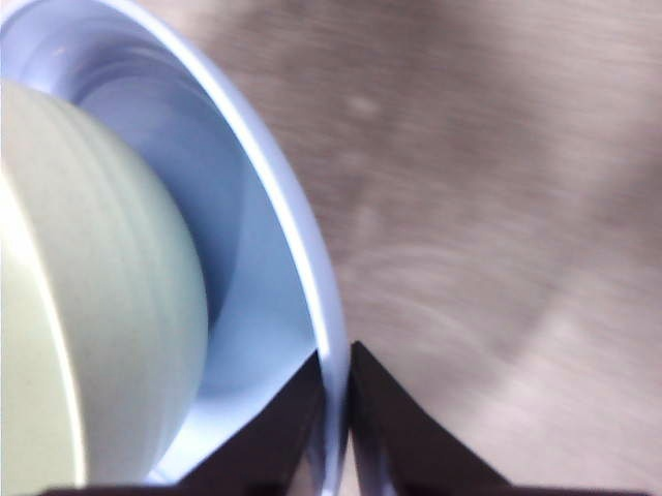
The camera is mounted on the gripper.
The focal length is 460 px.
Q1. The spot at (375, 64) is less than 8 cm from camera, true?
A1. no

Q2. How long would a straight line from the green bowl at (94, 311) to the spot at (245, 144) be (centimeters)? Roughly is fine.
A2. around 4 cm

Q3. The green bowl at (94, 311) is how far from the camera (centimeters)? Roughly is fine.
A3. around 9 cm

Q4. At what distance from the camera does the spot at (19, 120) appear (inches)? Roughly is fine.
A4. around 4 in

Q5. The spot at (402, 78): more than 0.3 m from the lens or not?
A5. no

